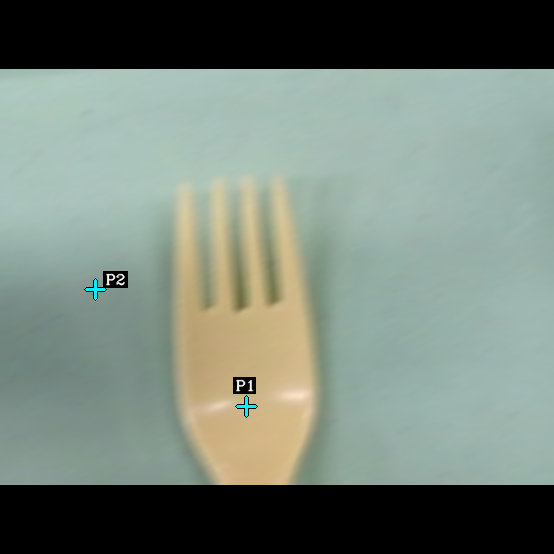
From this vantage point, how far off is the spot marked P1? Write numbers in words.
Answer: Six inches.
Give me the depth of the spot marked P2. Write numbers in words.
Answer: Six inches.
